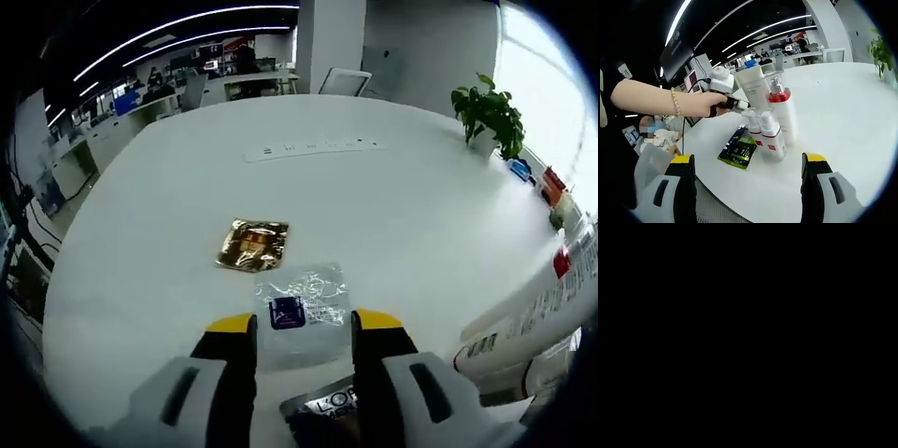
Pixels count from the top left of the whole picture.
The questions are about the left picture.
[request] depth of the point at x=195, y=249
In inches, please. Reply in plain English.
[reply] In camera coordinates, the point at x=195, y=249 has a depth of 7.5 in.
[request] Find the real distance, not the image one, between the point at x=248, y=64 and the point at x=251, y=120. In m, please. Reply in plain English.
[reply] As the crow flies, the point at x=248, y=64 to the point at x=251, y=120 is 3.260 m.
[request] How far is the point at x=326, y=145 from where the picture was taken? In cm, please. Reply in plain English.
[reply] The point at x=326, y=145 has a depth from the camera of 36.4 cm.
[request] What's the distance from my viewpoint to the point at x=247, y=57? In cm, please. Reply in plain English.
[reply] In this image, the depth of the point at x=247, y=57 is roughly 267.1 cm.
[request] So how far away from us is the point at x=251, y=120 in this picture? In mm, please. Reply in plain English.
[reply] The range from the camera to the point at x=251, y=120 is 472 mm.
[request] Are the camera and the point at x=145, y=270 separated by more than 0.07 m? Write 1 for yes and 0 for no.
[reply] 1
